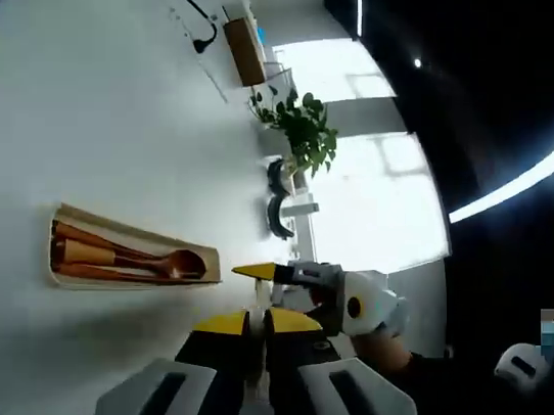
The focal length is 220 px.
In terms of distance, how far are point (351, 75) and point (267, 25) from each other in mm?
3071

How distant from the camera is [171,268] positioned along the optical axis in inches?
7.89

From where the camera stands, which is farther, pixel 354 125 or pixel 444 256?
pixel 354 125

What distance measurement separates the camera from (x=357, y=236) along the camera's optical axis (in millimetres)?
2509

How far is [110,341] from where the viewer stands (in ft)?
0.352

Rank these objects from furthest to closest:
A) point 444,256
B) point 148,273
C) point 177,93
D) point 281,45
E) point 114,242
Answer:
point 281,45 → point 444,256 → point 177,93 → point 148,273 → point 114,242

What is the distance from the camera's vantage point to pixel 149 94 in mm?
210

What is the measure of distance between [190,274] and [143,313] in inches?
3.16

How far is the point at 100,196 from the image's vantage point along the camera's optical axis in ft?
0.445

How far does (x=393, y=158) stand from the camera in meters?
2.659

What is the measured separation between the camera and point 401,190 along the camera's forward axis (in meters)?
2.540

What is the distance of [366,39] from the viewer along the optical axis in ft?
11.117

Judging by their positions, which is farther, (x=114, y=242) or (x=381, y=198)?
(x=381, y=198)

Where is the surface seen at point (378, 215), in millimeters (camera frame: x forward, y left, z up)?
(2520, -1283, -93)

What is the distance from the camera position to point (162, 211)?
221mm

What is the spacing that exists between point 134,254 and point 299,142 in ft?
2.940

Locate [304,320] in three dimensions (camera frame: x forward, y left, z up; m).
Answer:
(0.093, -0.013, -0.054)

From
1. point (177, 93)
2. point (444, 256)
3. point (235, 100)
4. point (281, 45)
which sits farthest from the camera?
point (281, 45)

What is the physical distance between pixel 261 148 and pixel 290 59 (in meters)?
3.911

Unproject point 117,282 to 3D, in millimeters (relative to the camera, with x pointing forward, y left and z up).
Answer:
(132, 129, -61)

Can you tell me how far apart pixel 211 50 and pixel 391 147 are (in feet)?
9.598

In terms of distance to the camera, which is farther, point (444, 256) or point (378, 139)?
point (378, 139)

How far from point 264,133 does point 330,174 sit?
6.398ft
